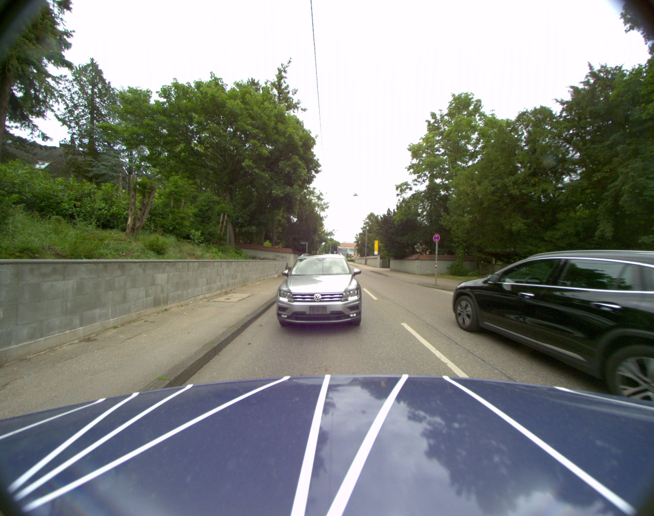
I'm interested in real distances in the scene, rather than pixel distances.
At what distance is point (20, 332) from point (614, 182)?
17427 millimetres

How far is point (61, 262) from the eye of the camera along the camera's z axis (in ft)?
15.4

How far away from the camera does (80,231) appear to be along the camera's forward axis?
6.49m

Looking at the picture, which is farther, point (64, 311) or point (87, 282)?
point (87, 282)

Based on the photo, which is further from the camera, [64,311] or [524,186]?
[524,186]

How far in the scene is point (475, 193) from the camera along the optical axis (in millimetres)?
12168

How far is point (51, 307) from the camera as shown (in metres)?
3.24

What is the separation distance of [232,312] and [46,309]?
3.47 metres

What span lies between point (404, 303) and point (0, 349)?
844 centimetres

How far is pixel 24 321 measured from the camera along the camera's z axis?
9.74 feet

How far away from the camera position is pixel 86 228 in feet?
23.3

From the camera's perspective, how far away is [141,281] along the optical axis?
483 centimetres

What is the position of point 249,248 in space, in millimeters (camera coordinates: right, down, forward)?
(-7695, -1150, 22365)

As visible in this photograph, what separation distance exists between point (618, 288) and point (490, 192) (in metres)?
11.3

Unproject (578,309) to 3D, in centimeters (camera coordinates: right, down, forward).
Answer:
(291, 57, 267)

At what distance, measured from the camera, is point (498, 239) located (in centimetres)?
1499

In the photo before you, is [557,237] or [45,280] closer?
[45,280]

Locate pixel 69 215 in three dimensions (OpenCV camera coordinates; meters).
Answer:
(-7.61, -1.32, 6.75)

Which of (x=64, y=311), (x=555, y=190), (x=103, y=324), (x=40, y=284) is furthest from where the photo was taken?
(x=555, y=190)

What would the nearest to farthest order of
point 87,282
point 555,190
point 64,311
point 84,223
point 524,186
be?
point 64,311 < point 87,282 < point 84,223 < point 555,190 < point 524,186

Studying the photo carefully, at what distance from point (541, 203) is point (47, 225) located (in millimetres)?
19696

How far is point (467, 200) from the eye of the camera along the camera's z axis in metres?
12.2

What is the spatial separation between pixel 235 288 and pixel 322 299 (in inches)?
257
